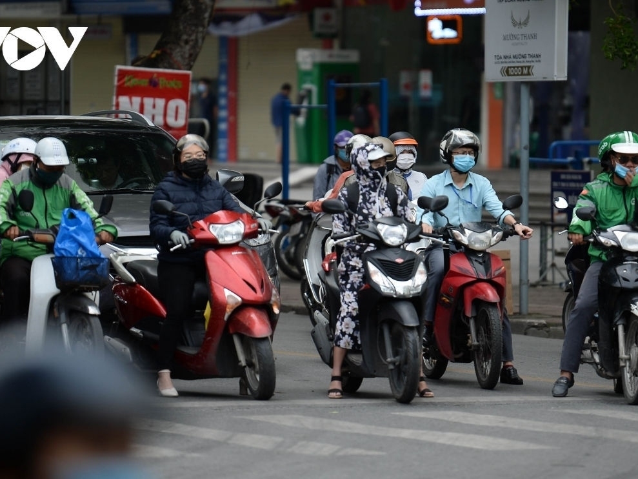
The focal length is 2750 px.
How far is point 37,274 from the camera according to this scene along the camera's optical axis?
54.0 ft

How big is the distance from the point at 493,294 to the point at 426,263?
1309 mm

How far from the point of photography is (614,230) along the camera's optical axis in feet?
55.3

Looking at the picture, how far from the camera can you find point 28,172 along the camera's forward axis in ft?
57.1

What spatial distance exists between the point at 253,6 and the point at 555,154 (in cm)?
2992

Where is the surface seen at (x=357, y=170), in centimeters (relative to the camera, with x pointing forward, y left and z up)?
(1703, -24, 43)

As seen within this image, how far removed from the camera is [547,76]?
24921 mm

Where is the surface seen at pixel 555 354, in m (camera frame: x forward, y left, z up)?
(22.33, -1.92, -0.94)

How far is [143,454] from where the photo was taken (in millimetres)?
5824

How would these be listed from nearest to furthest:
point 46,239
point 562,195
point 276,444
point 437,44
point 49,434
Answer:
point 49,434 → point 276,444 → point 46,239 → point 562,195 → point 437,44

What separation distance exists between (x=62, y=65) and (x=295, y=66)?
127 feet

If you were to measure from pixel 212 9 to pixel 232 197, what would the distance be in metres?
15.7

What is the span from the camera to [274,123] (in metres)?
66.0

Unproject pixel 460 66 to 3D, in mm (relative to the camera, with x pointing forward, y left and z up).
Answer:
(61124, -3159, 3841)

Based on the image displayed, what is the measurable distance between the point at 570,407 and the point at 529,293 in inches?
541

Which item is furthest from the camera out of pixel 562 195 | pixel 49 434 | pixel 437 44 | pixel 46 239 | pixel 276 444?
pixel 437 44

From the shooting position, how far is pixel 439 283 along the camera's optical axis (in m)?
18.7

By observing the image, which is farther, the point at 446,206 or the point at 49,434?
the point at 446,206

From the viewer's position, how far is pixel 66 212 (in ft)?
53.3

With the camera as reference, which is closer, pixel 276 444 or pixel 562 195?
pixel 276 444

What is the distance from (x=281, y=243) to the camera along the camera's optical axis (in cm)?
3150

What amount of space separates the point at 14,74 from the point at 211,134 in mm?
32163

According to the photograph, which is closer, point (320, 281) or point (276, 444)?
point (276, 444)
